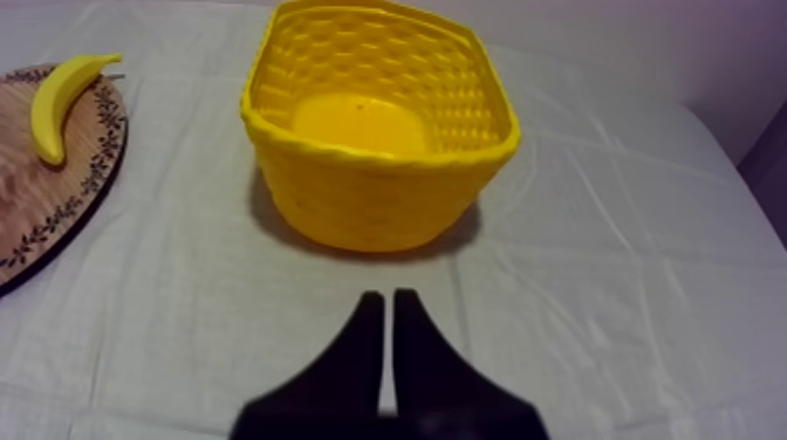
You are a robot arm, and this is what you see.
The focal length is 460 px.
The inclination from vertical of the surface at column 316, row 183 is 11 degrees.
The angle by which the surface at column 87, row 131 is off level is 9 degrees.
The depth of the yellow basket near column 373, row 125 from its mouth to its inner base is 4.1 in.
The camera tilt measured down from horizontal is 47 degrees.
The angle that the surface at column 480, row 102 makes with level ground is 82 degrees.
